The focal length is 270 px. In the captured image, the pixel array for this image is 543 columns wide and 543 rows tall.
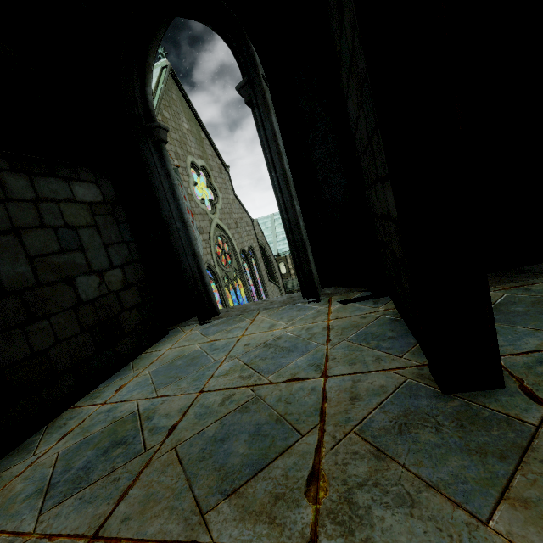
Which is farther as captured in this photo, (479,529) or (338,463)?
(338,463)

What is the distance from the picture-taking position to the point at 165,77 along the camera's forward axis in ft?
55.4

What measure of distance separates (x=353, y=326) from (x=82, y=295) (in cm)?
339

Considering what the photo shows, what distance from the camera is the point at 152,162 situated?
4.38m

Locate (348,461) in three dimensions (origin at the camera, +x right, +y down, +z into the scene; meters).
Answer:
(0.41, 1.02, 1.46)

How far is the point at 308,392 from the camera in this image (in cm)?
212

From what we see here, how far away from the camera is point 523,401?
151cm

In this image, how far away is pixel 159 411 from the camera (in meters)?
2.47

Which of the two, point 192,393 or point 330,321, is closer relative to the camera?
point 192,393

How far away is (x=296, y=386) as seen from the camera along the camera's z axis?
224 centimetres

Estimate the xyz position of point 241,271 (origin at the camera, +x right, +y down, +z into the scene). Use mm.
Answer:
(-2449, 34, 22078)

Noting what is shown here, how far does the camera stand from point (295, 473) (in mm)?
1473

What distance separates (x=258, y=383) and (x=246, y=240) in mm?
22818

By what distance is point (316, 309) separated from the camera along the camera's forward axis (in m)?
3.93

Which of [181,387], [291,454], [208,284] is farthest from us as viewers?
[208,284]

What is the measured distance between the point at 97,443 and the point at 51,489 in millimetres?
393

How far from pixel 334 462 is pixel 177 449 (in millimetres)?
1121

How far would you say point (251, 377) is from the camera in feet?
8.50

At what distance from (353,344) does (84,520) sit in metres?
2.29

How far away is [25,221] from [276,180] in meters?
3.08

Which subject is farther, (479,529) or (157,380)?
(157,380)

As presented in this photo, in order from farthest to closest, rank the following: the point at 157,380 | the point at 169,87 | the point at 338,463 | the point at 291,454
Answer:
1. the point at 169,87
2. the point at 157,380
3. the point at 291,454
4. the point at 338,463

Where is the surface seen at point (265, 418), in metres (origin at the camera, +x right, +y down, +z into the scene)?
(-0.05, 1.07, 1.97)
